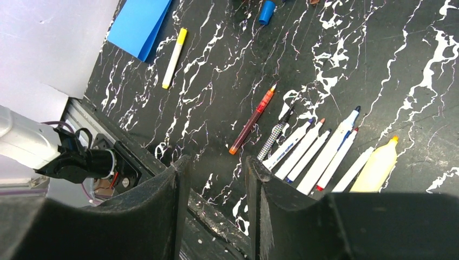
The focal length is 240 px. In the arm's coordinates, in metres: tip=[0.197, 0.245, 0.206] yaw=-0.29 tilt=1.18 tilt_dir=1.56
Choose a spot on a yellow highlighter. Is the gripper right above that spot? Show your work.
Yellow highlighter: pixel (379, 166)
Going straight down, the gripper lands at: (303, 171)
Offset right in the picture ≈ 0.085 m
Offset up in the picture ≈ 0.002 m
Picture right, in the arm's axes = (cos(yaw), sin(yaw)) = (cos(-0.29), sin(-0.29)) = (0.958, -0.286)
Picture up, in the arm's axes = (-sin(yaw), cos(yaw)) = (0.286, 0.958)
Move = offset right × picture right + offset up × picture up = 0.085 × (0.958, -0.286) + 0.002 × (0.286, 0.958) = (0.082, -0.022) m
New position = tip + move = (0.197, 0.245) + (0.082, -0.022) = (0.279, 0.223) m
Distance to move = √(0.082² + (-0.022)²) = 0.085 m
Lined up (within 0.02 m)? 0.085 ≥ 0.02, so no
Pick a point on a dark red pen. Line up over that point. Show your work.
Dark red pen: pixel (251, 122)
Going straight down, the gripper lands at: (303, 171)
Offset right in the picture ≈ -0.068 m
Offset up in the picture ≈ 0.076 m
Picture right, in the arm's axes = (cos(yaw), sin(yaw)) = (cos(-0.29), sin(-0.29)) = (0.958, -0.286)
Picture up, in the arm's axes = (-sin(yaw), cos(yaw)) = (0.286, 0.958)
Move = offset right × picture right + offset up × picture up = -0.068 × (0.958, -0.286) + 0.076 × (0.286, 0.958) = (-0.043, 0.092) m
New position = tip + move = (0.197, 0.245) + (-0.043, 0.092) = (0.154, 0.337) m
Distance to move = √((-0.043)² + 0.092²) = 0.102 m
Lined up already (within 0.02 m)? 0.102 ≥ 0.02, so no
